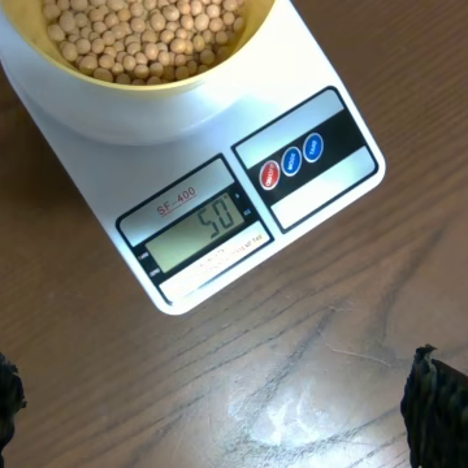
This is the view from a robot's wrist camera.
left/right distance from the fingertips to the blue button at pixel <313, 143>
That's 54 millimeters to the right.

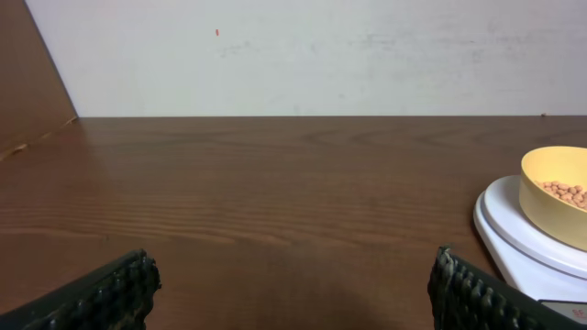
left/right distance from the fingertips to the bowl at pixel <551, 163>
That's 263 millimeters to the right.

